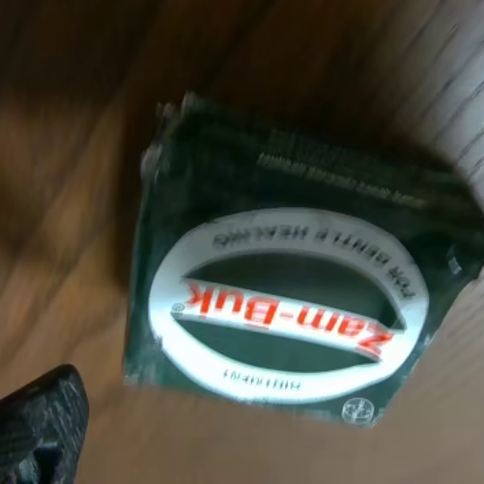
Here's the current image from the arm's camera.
- the small dark green Zam-Buk box - width: 6.2 cm
- the small dark green Zam-Buk box observed depth: 8.0 cm
